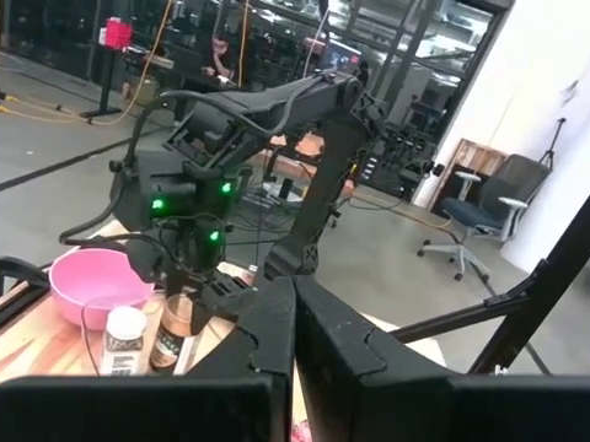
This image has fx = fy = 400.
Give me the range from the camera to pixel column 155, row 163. around 0.368 meters
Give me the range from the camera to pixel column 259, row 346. around 0.066 meters
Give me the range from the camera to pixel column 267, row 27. around 4.091 meters
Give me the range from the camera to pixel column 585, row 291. around 4.349 meters
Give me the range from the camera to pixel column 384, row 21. around 4.303 meters
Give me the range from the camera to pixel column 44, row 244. around 2.033 meters
